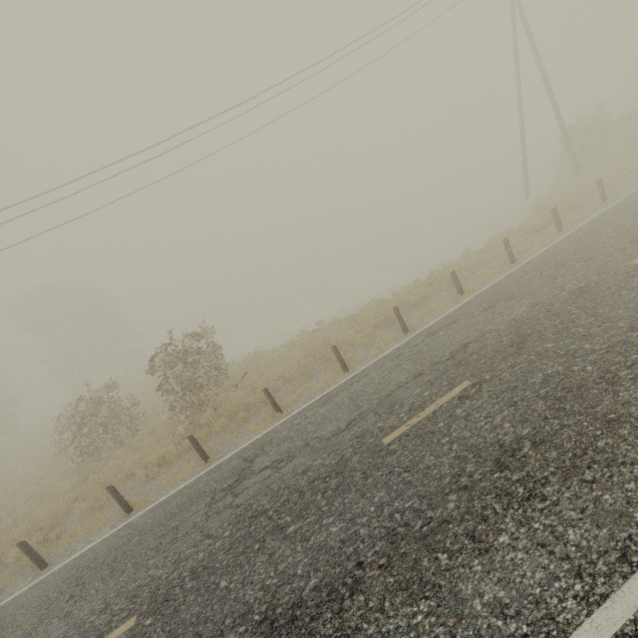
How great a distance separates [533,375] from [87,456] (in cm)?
1930

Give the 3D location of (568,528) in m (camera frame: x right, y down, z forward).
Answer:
(2.85, 2.40, 3.65)

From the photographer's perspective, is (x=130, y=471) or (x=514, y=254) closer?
(x=130, y=471)

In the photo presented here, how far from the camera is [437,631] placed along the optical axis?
340 cm

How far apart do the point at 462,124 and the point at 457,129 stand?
139 cm

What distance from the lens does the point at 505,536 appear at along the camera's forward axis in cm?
387

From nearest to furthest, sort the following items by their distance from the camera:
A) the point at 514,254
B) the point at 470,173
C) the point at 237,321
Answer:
the point at 514,254
the point at 237,321
the point at 470,173

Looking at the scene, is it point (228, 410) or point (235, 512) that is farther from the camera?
point (228, 410)

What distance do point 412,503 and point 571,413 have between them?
2.81 meters

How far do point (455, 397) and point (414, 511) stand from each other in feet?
8.41

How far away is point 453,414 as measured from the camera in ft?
19.9

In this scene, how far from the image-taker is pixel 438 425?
19.7 feet

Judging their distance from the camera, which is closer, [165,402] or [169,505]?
[169,505]

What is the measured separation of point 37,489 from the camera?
1523 centimetres

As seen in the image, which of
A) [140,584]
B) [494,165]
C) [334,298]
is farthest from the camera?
[494,165]

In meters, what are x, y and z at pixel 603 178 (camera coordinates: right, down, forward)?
(14.13, -6.95, 15.84)

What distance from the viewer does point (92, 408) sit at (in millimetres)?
14867

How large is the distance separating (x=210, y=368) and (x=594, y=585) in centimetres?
1268

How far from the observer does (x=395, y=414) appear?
693 centimetres

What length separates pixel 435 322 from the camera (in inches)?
409
